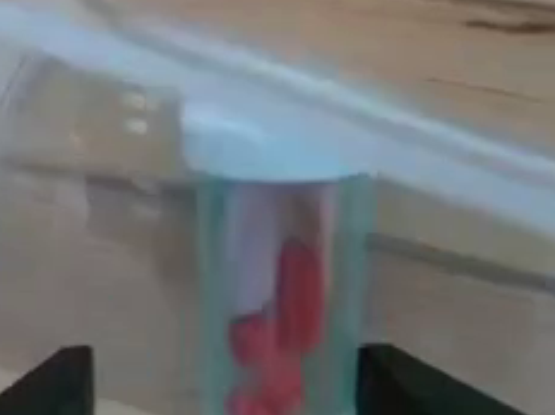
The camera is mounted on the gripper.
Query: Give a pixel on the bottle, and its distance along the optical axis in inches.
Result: x=284, y=368, 4.9 inches
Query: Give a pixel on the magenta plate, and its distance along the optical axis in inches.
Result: Not found.
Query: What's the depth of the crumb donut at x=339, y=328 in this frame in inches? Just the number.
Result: Crumb donut not found.
